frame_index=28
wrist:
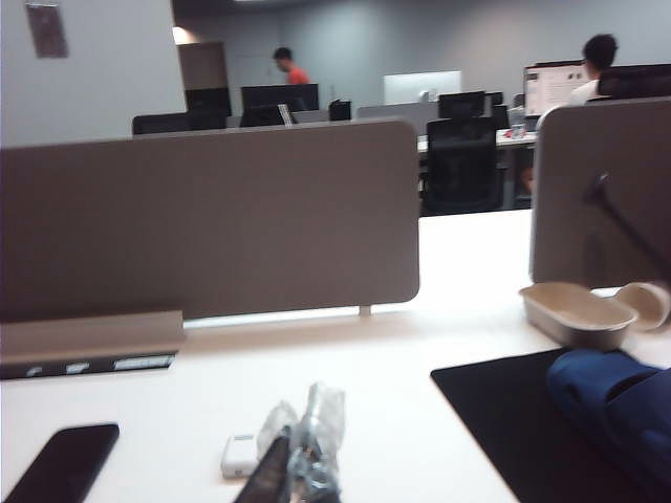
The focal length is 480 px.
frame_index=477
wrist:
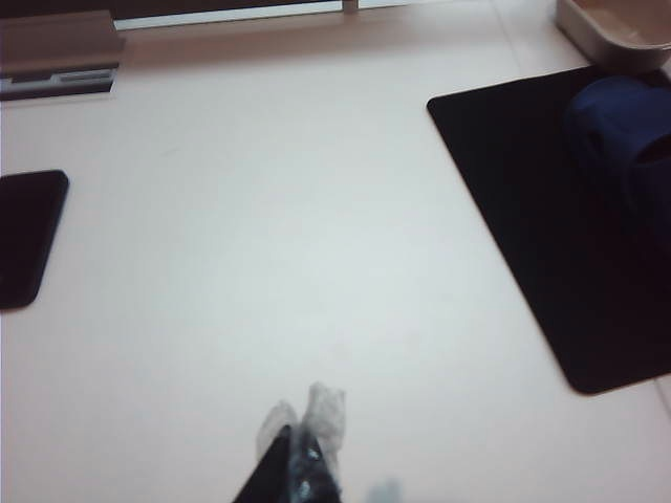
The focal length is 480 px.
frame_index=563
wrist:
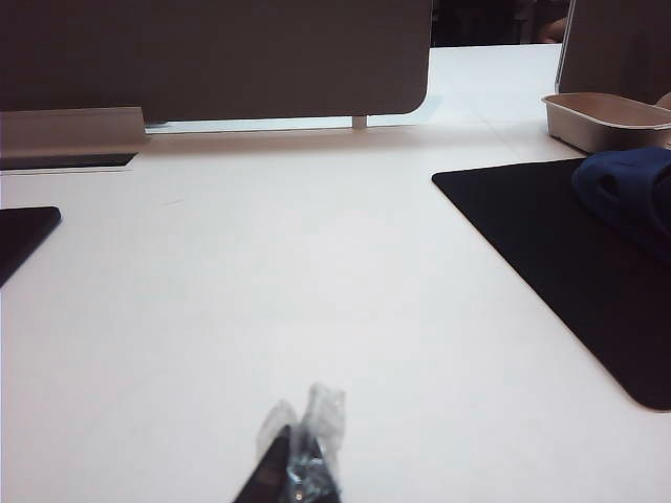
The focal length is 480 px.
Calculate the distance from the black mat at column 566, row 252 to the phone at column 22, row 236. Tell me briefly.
50.2 centimetres or so.

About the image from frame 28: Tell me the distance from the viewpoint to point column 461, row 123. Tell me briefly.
About 309.7 centimetres.

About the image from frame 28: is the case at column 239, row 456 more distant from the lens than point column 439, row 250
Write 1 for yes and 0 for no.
0

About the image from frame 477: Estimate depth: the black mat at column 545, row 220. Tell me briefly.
I'd say 46.4 centimetres.

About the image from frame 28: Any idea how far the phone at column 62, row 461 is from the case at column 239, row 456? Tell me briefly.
Close to 20.5 centimetres.

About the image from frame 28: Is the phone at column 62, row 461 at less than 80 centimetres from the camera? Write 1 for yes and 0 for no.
1

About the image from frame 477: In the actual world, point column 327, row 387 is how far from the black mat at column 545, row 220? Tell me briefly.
Straight line: 26.4 centimetres.

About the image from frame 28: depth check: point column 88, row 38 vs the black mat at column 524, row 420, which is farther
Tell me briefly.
Point column 88, row 38 sits farther back.

